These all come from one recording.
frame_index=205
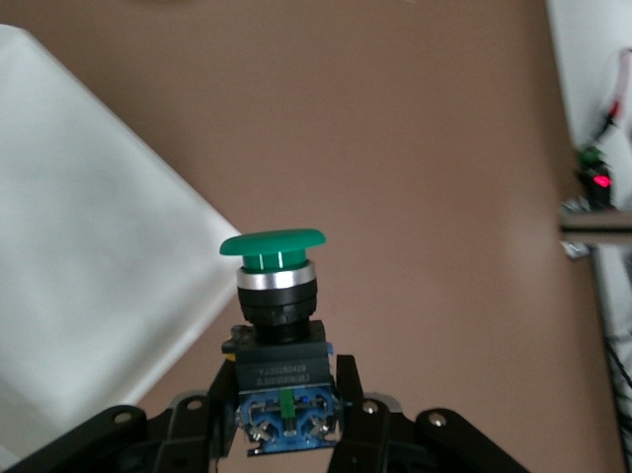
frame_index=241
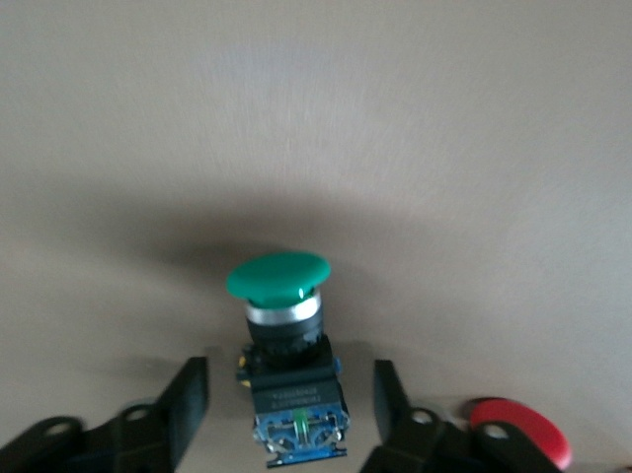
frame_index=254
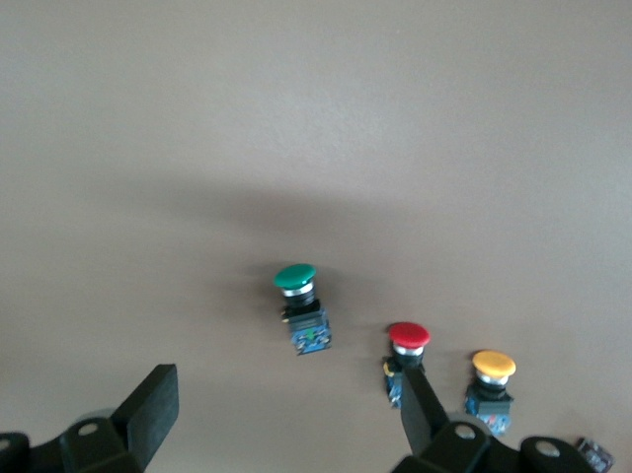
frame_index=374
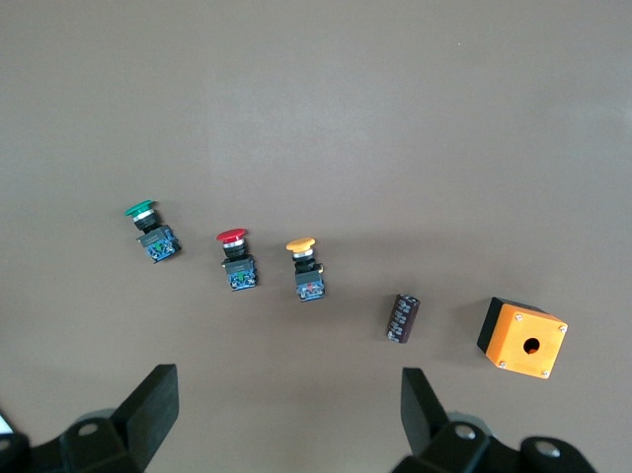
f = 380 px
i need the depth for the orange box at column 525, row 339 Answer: 48.1cm
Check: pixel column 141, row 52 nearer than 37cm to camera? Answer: no
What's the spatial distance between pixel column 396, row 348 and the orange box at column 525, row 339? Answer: 16.7cm
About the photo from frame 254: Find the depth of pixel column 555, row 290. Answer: 38.2cm
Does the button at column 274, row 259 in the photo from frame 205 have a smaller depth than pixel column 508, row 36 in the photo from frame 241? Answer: yes
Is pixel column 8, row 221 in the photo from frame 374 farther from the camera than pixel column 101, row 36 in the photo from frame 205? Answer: yes
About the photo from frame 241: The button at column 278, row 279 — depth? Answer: 14.0cm
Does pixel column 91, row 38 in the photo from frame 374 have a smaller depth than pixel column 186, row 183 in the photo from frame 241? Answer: no
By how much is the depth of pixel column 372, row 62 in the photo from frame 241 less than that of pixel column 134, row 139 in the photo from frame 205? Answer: 17.1cm
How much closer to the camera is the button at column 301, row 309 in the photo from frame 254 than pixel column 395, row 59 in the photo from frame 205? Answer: 9.5cm
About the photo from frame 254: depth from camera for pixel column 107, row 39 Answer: 32.0cm
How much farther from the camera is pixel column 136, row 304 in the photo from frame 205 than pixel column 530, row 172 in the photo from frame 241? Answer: 16.2cm
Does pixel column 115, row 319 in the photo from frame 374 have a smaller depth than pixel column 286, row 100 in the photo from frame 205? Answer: no
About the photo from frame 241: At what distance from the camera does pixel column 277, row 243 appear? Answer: 16.2cm
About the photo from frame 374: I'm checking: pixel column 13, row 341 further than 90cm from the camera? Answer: no
